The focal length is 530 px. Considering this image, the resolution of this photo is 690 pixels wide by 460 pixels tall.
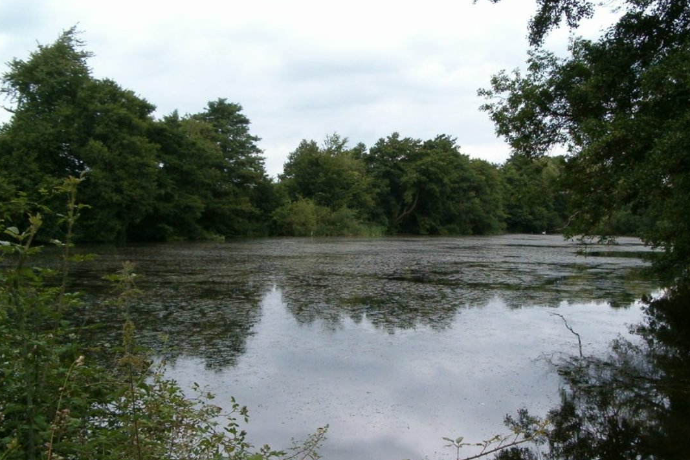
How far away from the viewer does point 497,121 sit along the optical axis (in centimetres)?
836

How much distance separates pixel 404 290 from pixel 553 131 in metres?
3.98

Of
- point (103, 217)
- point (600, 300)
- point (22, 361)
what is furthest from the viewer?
point (103, 217)

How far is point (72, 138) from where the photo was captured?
2325cm

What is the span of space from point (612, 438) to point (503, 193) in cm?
5917

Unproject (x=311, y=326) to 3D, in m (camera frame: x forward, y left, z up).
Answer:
(6.93, 0.44, -1.27)

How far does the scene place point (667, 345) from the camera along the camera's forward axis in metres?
6.04

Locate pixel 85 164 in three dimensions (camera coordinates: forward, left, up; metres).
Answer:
(24.13, 11.65, 2.95)

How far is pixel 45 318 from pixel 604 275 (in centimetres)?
1321

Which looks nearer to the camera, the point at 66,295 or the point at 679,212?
the point at 66,295

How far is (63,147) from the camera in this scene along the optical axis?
2378 cm

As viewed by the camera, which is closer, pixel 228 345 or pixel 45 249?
pixel 228 345

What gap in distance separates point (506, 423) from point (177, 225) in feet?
96.2

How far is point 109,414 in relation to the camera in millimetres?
2414

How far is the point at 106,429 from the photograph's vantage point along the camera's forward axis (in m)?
2.44

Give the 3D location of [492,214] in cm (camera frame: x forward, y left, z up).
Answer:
(5669, -1593, 167)

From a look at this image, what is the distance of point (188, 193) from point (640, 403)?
29.4 m

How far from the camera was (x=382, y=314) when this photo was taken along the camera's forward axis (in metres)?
7.71

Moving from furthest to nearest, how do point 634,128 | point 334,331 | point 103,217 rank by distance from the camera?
1. point 103,217
2. point 334,331
3. point 634,128

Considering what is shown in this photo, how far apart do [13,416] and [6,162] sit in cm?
2324

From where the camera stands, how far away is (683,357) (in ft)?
18.1

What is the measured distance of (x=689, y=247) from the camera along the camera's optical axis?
27.8 ft

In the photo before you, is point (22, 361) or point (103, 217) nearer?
point (22, 361)
